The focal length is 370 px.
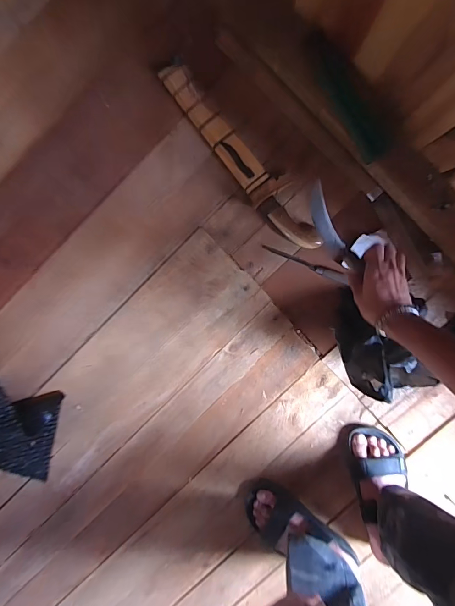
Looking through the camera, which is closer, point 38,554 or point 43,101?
point 43,101

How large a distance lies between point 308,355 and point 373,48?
557 mm

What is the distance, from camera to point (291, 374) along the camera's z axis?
30.80 inches

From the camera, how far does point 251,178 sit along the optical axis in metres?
0.718

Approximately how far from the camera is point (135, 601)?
0.857 m

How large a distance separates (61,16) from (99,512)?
1055 millimetres

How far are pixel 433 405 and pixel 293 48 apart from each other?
0.755 metres

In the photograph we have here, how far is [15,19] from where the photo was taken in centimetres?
72.7

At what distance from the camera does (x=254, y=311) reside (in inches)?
29.78

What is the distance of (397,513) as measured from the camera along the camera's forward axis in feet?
2.131

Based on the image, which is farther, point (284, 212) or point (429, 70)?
point (284, 212)

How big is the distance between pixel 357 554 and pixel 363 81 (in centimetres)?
94.9

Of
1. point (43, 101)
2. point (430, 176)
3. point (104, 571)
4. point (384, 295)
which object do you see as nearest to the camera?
point (384, 295)

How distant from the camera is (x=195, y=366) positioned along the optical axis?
0.786 meters

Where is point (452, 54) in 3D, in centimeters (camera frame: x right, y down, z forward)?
(30.1, -33.2, 49.2)

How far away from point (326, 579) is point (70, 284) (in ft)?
2.477

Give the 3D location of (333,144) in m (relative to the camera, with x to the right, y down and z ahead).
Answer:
(0.208, -0.311, 0.719)

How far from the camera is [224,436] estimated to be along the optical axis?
797 millimetres

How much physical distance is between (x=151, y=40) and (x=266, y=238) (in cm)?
48.7

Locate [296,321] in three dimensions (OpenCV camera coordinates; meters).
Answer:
(0.147, 0.040, 0.782)

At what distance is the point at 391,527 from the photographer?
659 millimetres

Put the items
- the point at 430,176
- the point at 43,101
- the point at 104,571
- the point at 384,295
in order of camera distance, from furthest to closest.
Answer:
the point at 104,571 > the point at 43,101 > the point at 430,176 > the point at 384,295

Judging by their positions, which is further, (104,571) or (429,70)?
(104,571)
